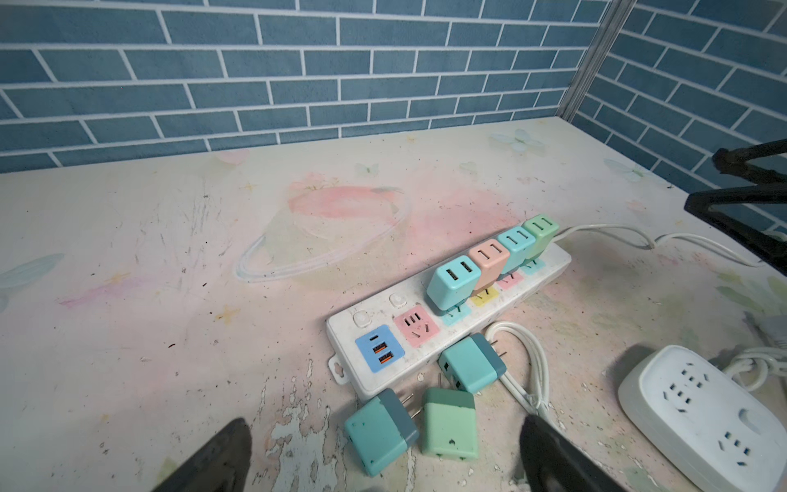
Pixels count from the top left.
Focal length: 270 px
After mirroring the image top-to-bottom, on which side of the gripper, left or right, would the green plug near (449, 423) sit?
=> Right
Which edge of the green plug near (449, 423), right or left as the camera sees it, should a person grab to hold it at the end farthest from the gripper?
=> Right
